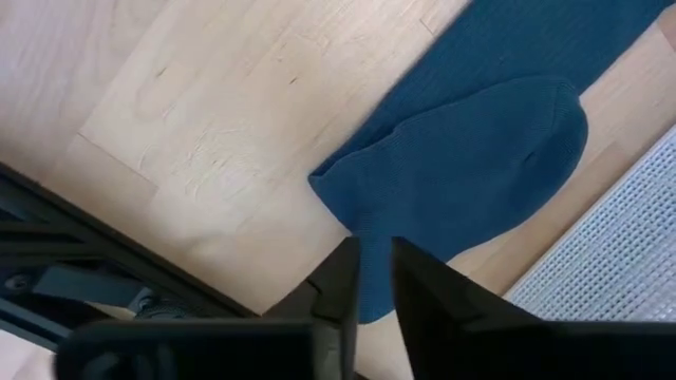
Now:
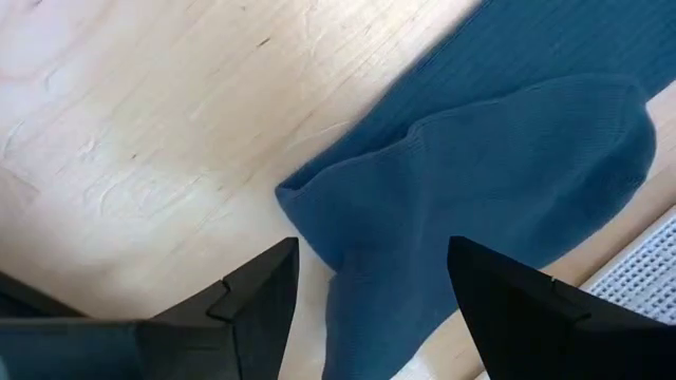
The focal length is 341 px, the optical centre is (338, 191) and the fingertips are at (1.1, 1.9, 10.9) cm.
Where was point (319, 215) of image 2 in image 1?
[337, 193]
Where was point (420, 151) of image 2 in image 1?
[406, 142]
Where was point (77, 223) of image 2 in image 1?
[181, 208]
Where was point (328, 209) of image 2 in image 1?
[344, 187]
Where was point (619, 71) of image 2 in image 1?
[552, 72]
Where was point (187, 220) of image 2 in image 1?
[250, 202]
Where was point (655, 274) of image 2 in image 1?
[607, 226]
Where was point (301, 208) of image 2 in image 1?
[325, 189]
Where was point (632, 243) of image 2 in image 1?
[595, 203]
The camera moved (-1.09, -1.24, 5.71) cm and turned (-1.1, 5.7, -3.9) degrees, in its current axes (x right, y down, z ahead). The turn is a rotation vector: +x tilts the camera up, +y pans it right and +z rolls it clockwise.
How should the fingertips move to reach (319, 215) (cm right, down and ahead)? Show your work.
In image 1: (337, 193)
Lens distortion: small
Without the rotation = (337, 193) rotated by (1.1, -5.7, 3.9) degrees = (303, 185)
Shift in y = 185 - 215 = -30 px
Pixels from centre = 185 - 191 = -6 px
Depth = (focal length * move down - pixels from centre * move ahead) / shift = (341 * (-1.24) - (-6) * 5.71) / (-30) = (-422.84 - (-34.26)) / (-30) = -388.58 / (-30) = 13.0 cm
Right of the camera = (x - centre x) * depth / focal length = (319 - 338) * 13.0 / 341 = -0.7 cm
Down from the camera = (y - centre y) * depth / focal length = (215 - 191) * 13.0 / 341 = 0.9 cm
Offset = (right, down, depth) - fingertips = (-0.7, 0.9, 13.0) - (1.1, 1.9, 10.9) = (-1.8, -1.0, 2.1) cm
Would the fingertips close on that exact spot? no
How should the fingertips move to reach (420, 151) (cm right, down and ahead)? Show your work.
In image 1: (406, 142)
Lens distortion: small
Without the rotation = (406, 142) rotated by (1.1, -5.7, 3.9) degrees = (375, 140)
Shift in x = 375 - 420 = -45 px
Pixels from centre = 375 - 338 = 37 px
Depth = (focal length * move right - pixels from centre * move ahead) / shift = (341 * (-1.09) - 37 * 5.71) / (-45) = (-371.69 - 211.27) / (-45) = -582.96 / (-45) = 13.0 cm
Right of the camera = (x - centre x) * depth / focal length = (420 - 338) * 13.0 / 341 = 3.1 cm
Down from the camera = (y - centre y) * depth / focal length = (151 - 191) * 13.0 / 341 = -1.5 cm
Offset = (right, down, depth) - fingertips = (3.1, -1.5, 13.0) - (1.1, 1.9, 10.9) = (2.0, -3.4, 2.1) cm
Would the fingertips close on that exact spot? no
